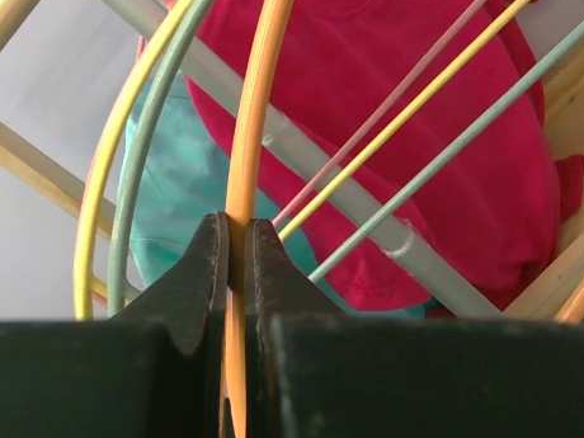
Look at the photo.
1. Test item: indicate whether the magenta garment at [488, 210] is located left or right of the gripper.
right
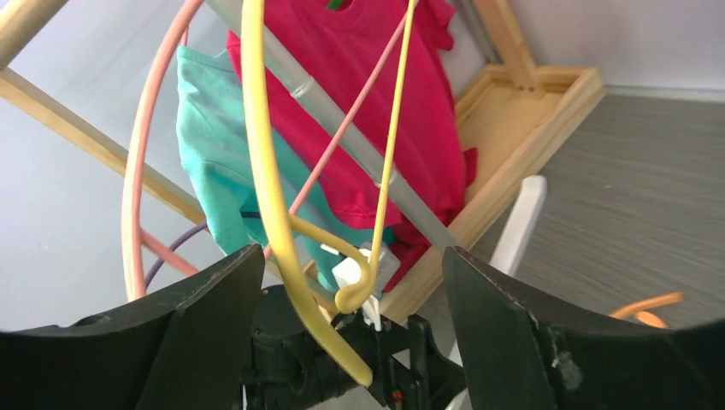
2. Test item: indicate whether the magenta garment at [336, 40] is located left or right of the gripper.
left
